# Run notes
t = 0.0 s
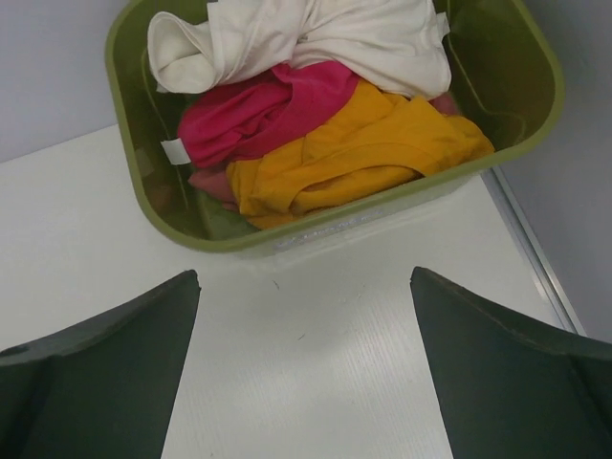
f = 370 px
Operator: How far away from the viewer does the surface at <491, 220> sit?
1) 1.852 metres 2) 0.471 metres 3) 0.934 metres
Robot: 2)
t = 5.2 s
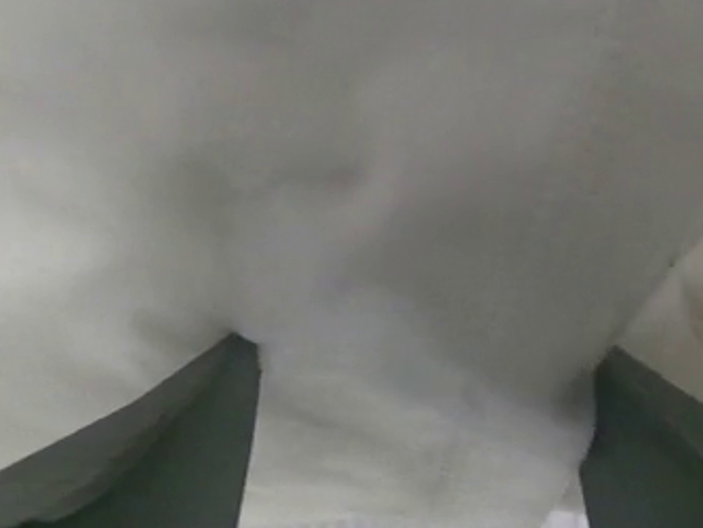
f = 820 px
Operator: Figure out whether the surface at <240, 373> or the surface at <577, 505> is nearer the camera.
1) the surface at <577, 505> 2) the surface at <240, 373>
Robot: 2)
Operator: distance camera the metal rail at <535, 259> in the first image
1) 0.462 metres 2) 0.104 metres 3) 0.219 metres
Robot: 1)
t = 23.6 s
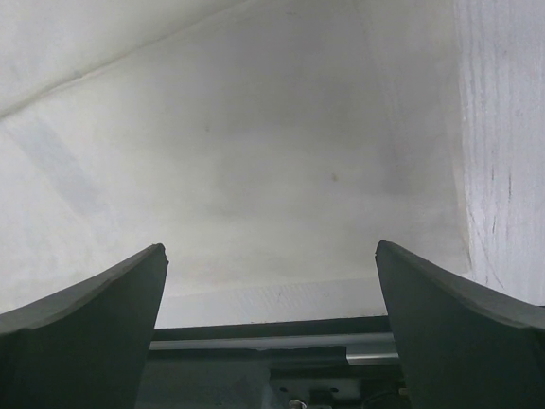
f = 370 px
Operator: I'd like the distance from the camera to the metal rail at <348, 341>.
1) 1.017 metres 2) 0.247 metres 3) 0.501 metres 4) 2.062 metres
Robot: 2)
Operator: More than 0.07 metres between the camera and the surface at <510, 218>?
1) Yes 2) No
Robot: 1)
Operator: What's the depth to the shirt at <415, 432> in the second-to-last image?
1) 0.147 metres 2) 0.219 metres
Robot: 1)
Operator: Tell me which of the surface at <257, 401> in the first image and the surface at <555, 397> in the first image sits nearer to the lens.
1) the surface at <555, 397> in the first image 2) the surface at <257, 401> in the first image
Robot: 1)
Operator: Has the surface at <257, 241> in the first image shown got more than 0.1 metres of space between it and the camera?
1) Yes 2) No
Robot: 1)
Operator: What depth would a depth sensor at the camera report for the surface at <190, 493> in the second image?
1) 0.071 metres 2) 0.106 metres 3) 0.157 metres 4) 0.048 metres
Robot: 2)
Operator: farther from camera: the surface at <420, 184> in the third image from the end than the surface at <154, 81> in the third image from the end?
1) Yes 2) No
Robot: 2)
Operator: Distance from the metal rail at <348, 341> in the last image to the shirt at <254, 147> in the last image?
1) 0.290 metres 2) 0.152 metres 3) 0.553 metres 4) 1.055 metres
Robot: 2)
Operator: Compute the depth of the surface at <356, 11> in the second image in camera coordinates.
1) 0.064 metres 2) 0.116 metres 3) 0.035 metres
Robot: 2)
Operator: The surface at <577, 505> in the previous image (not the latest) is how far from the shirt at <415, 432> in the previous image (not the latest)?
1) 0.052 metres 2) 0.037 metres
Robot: 2)
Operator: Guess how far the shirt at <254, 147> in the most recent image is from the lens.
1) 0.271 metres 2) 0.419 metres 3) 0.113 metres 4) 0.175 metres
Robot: 4)
